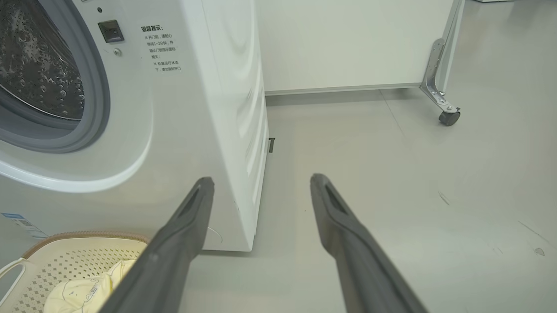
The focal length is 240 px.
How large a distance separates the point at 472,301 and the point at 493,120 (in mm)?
656

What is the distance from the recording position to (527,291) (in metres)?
0.45

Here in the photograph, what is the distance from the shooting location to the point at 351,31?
0.81 metres

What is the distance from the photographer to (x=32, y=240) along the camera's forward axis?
59.7 cm

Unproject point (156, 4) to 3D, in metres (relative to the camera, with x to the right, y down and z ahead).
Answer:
(-0.110, -0.138, 0.210)

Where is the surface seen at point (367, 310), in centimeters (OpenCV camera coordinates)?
(2.3, 3.9, 6.4)

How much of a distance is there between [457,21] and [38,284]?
1.30 meters

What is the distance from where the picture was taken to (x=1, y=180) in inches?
15.97

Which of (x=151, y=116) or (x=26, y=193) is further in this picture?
(x=26, y=193)

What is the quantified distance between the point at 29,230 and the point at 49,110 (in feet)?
1.07

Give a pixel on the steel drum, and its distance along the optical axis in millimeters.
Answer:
[11,58], 436 millimeters

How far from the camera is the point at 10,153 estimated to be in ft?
1.26

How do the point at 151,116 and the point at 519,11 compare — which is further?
the point at 519,11

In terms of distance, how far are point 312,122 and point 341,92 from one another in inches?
9.81

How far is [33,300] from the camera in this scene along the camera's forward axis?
0.41m

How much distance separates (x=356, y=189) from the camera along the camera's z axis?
2.164 feet

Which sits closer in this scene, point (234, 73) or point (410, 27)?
point (234, 73)

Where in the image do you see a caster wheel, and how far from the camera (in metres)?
[446,117], 0.824 metres

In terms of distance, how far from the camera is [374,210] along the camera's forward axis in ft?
2.00
